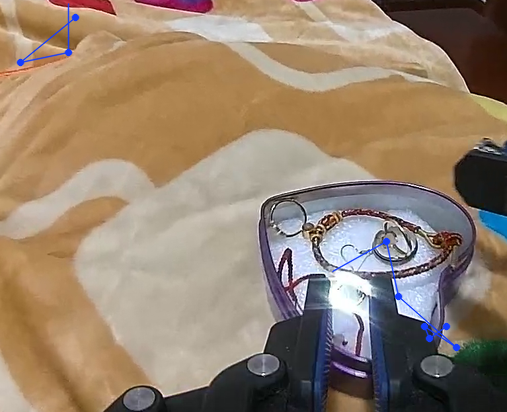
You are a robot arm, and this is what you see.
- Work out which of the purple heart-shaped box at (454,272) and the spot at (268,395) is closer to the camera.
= spot at (268,395)
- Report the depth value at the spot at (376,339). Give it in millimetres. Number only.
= 89
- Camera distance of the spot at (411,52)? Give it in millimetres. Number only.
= 484
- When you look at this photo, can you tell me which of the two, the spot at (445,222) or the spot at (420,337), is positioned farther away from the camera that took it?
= spot at (445,222)
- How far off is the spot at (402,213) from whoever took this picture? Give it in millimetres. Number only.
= 188
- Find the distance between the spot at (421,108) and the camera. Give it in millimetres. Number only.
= 272
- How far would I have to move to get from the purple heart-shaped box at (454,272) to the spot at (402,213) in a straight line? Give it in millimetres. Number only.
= 43
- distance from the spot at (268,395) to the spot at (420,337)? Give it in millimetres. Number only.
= 39
